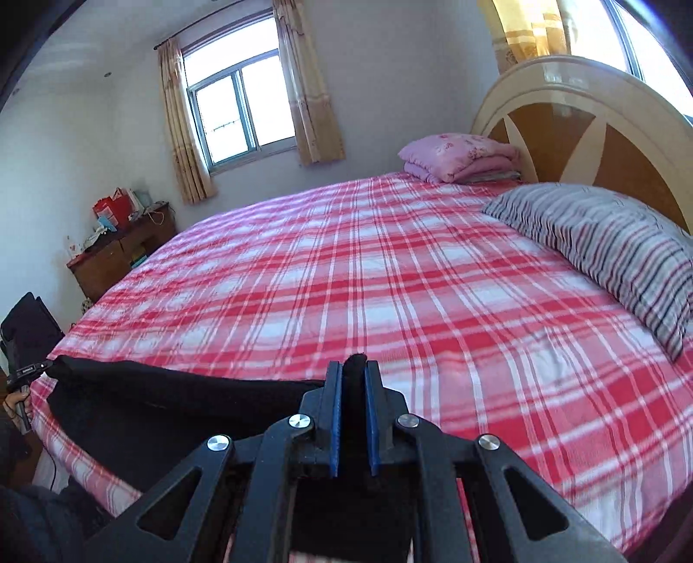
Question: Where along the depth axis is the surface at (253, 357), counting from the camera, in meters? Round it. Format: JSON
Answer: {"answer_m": 0.34}

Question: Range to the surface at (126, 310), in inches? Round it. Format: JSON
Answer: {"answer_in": 24}

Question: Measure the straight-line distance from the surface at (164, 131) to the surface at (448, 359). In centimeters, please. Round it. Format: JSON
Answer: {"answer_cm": 307}

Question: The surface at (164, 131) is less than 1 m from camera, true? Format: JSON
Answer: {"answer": false}

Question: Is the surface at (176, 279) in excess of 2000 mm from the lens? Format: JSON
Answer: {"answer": false}

